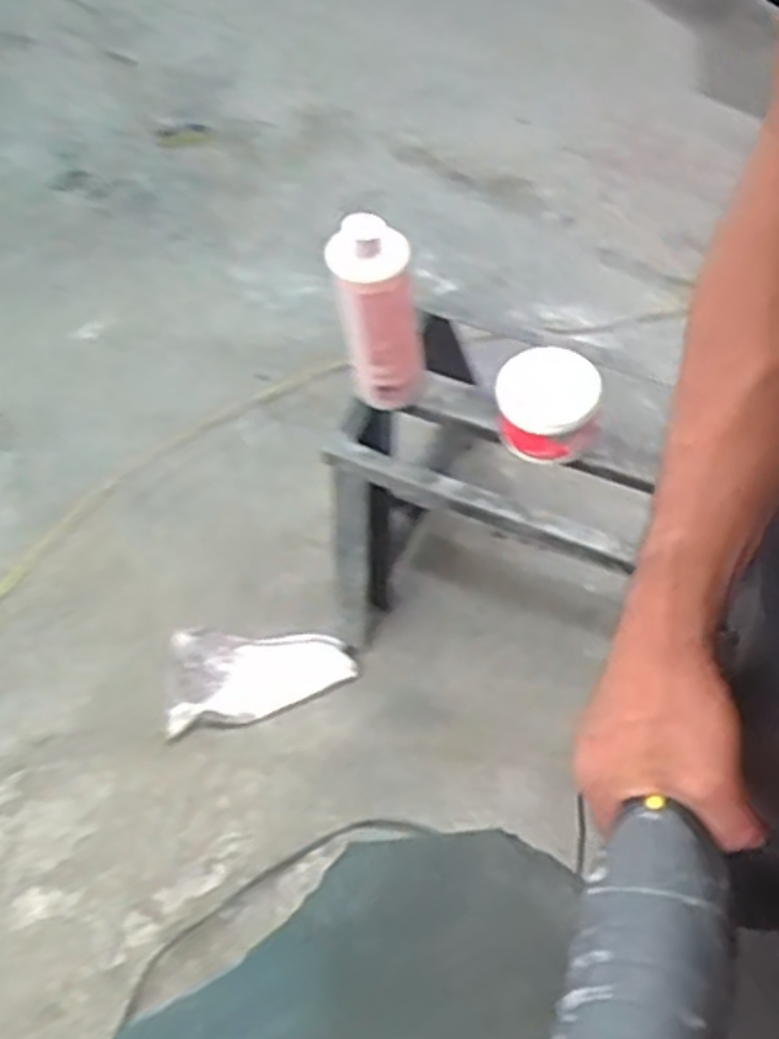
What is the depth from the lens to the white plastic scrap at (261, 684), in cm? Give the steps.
Opposite edges: (166, 710), (358, 670)
Real size across the view ≈ 26.5 cm
Size in the image = √((358 - 166)² + (710 - 670)²) = 196 px
Focal length ≈ 1020 px
Depth = focal length × real size / size in the image = 1020 × 26.5 / 196 = 137.9 cm
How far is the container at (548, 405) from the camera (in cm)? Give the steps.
Opposite edges: (548, 346), (548, 464)
Real size across the view ≈ 13.4 cm
Size in the image = 464 - 346 = 118 px
Depth = focal length × real size / size in the image = 1020 × 13.4 / 118 = 115.8 cm
